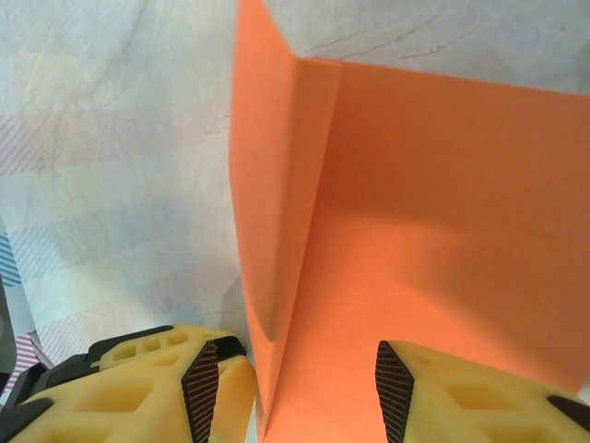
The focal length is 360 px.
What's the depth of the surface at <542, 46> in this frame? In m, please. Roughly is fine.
0.08 metres
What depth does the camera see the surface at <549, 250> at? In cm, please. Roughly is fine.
8 centimetres
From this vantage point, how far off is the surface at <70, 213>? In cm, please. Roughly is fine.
30 centimetres
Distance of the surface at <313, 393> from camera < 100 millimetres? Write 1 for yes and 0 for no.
0
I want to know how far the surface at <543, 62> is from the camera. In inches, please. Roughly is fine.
3 inches
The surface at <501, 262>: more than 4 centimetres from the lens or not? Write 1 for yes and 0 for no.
1
